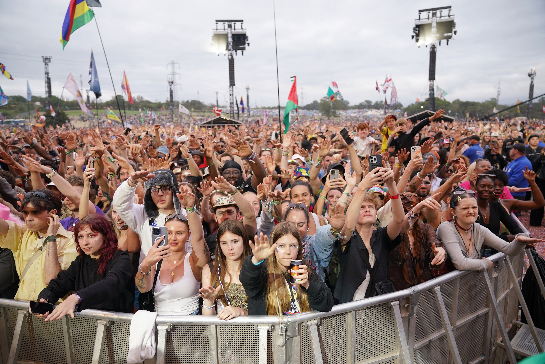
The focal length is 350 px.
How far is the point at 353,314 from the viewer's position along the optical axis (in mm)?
2494

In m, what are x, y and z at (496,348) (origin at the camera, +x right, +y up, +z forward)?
(2.23, -1.66, 3.49)

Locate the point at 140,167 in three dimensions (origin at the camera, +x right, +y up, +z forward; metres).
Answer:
(-2.51, 0.27, 6.62)

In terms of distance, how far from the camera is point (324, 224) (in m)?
3.86

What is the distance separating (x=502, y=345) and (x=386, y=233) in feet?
5.74

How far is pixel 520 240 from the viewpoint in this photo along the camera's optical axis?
3.24 m

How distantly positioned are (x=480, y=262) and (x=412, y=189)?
5.43ft

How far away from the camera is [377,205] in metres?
3.87

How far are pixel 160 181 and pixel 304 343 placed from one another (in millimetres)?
1951

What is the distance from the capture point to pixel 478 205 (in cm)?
407

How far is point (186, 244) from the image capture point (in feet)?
10.5

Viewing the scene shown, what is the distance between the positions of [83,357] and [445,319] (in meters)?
2.77

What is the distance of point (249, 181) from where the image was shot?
5777mm

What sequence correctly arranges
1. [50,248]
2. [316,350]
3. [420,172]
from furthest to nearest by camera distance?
[420,172]
[50,248]
[316,350]

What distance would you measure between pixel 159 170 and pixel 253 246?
1.62 metres

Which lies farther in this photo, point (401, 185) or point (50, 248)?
point (401, 185)

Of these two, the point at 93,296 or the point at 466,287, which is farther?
the point at 466,287

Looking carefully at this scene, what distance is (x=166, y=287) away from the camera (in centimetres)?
279

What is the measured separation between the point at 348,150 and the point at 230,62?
3808cm

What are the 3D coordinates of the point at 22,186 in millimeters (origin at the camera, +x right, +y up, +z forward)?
(-4557, -78, 6371)

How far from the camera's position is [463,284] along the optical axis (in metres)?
3.06

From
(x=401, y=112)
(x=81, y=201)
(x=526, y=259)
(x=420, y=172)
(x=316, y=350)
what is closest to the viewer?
(x=316, y=350)

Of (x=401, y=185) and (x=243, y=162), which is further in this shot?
(x=243, y=162)
